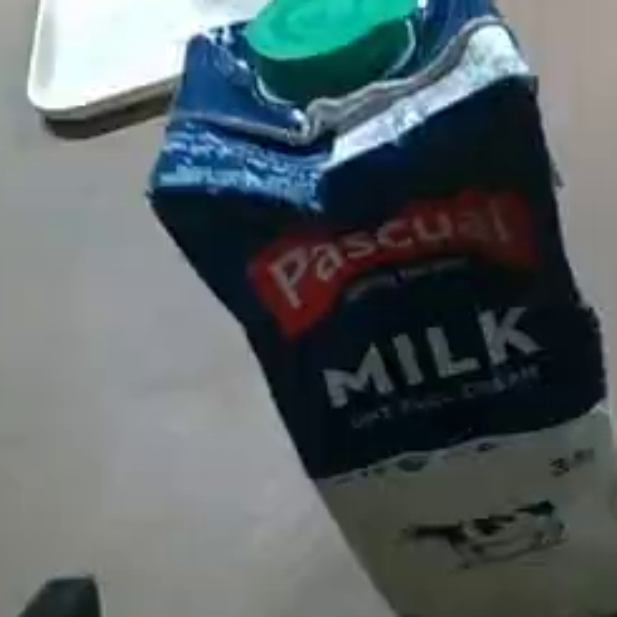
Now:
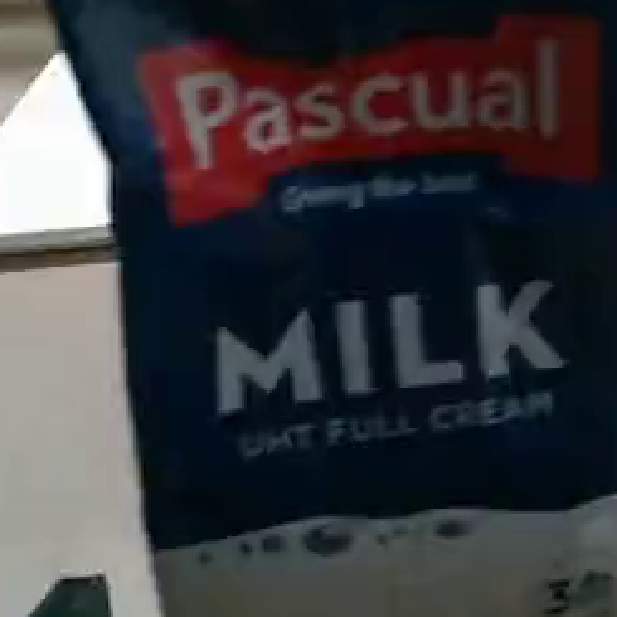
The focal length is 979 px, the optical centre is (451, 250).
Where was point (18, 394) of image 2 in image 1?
[150, 254]
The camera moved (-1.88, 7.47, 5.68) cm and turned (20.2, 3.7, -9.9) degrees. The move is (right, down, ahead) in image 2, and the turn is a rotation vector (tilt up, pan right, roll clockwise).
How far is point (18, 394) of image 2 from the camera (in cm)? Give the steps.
Match in image 1: (150, 254)
Lens distortion: small
Corrected for the turn = (150, 254) rotated by (-20.2, -3.7, 9.9) degrees = (32, 553)
Parallax in y = 553 − 394 = 159 px
Pixels from centre = 553 − 250 = 303 px
Depth = (focal length × move down − pixels from centre × move ahead) ÷ parallax = (979 × 7.47 − 303 × 5.68) ÷ 159 = (7313.13 − 1721.04) ÷ 159 = 5592.09 ÷ 159 = 35.2 cm
